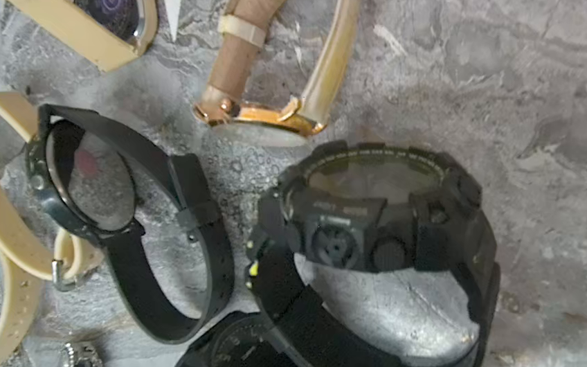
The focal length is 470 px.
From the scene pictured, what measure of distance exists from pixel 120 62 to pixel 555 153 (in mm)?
160

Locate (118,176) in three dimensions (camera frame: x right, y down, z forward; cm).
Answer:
(-6.5, -0.1, 20.3)

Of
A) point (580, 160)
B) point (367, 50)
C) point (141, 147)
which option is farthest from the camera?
point (141, 147)

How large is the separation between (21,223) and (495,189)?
202 millimetres

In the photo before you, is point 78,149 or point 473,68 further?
point 78,149

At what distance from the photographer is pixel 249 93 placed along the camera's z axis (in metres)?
0.180

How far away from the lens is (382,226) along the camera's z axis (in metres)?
0.103

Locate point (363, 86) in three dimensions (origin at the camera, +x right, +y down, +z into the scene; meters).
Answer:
(0.025, -0.030, 0.157)

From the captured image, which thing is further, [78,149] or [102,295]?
[102,295]

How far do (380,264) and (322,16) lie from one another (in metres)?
0.091

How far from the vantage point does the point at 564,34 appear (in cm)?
12.4

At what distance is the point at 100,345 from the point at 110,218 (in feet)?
0.234

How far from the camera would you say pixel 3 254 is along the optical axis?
225 millimetres

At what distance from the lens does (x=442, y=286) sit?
14.8 cm

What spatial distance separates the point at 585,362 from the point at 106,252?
166mm

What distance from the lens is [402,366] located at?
0.507 ft

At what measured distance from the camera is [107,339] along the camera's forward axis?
8.98 inches

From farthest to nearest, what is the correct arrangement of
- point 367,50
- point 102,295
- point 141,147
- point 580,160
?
point 102,295
point 141,147
point 367,50
point 580,160

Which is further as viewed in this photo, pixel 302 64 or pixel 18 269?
pixel 18 269

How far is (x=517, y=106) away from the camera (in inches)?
5.19

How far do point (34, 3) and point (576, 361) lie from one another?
0.663 ft

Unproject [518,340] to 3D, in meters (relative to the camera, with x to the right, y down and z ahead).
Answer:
(0.073, 0.047, 0.136)

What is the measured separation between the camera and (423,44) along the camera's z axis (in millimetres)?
145
